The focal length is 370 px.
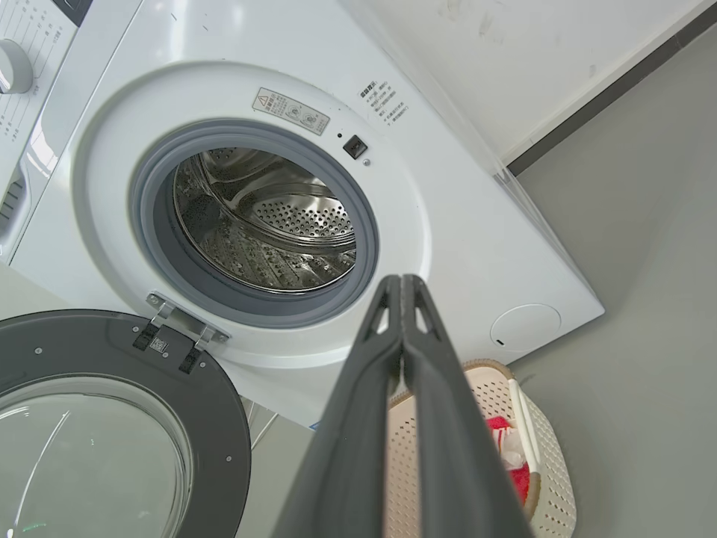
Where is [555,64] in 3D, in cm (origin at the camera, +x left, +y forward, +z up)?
(-47.7, 84.5, 50.0)

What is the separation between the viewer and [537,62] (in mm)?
846

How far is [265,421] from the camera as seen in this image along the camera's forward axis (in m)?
1.322

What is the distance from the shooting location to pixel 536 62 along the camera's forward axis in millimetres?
846

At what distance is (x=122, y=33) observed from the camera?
0.380 m

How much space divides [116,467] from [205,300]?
0.254 metres

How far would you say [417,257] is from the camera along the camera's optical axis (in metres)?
0.524

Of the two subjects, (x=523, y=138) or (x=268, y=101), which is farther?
(x=523, y=138)

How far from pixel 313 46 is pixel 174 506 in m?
0.624

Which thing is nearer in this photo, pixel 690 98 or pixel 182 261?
pixel 182 261

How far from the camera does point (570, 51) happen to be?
32.37 inches

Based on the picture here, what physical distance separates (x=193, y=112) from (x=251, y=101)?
0.227 ft

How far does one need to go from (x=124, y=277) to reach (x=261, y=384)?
0.293m

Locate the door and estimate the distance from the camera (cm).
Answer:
[69,434], 50.1 cm

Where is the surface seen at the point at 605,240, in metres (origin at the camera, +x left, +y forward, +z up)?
(-0.472, 0.663, 0.054)

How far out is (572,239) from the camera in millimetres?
727

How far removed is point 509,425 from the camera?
1.909ft

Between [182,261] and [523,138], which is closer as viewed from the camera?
[182,261]
